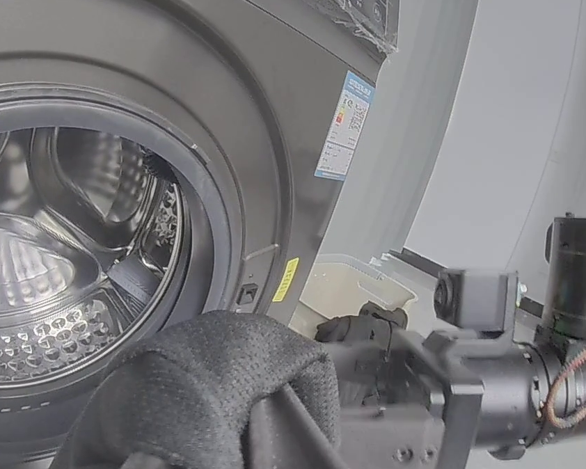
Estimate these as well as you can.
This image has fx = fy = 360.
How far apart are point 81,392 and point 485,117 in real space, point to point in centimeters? approx. 250.5 cm
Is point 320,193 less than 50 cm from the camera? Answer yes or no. yes
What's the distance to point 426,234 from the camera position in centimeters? approx. 244.6 cm
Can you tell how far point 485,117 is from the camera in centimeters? approx. 215.7 cm
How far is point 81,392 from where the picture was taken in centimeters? approx. 33.3 cm
